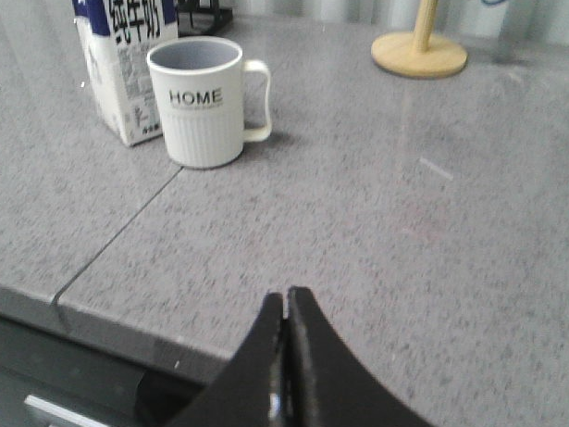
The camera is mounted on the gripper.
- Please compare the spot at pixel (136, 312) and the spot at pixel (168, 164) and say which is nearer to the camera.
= spot at pixel (136, 312)
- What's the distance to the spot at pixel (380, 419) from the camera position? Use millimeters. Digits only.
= 63
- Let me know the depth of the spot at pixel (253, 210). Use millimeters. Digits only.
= 384
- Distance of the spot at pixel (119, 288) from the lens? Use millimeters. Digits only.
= 321
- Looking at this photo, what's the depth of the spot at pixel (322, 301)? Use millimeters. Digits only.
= 309
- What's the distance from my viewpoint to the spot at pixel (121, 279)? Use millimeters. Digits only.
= 327
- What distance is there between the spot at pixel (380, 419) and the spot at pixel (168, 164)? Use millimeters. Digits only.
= 403
